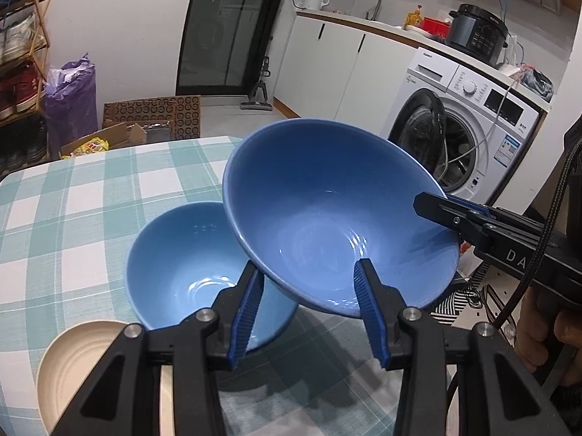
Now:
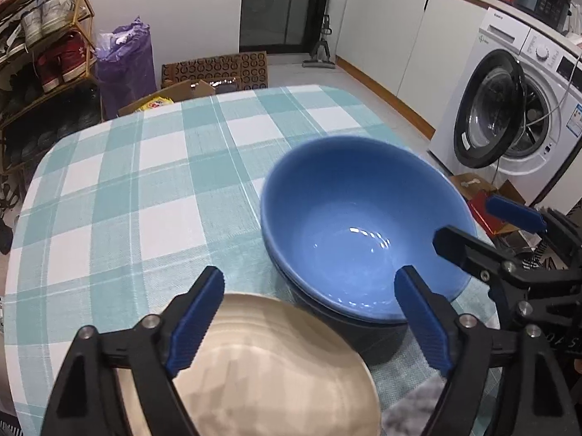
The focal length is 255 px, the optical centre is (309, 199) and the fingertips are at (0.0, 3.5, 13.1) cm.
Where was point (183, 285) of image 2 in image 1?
[90, 314]
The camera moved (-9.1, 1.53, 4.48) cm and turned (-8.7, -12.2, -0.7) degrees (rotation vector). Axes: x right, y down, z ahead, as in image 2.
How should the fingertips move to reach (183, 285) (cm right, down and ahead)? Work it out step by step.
Match in image 1: (90, 314)
Lens distortion: too large to triangulate
Depth ≈ 21.6 cm
Right of the camera ≈ -12.3 cm
Down from the camera ≈ 8.3 cm
Offset = (right, down, depth) - fingertips = (-12.3, 8.3, 21.6) - (0.0, 3.5, 13.1) = (-12.3, 4.8, 8.5) cm
Between the fingers? no
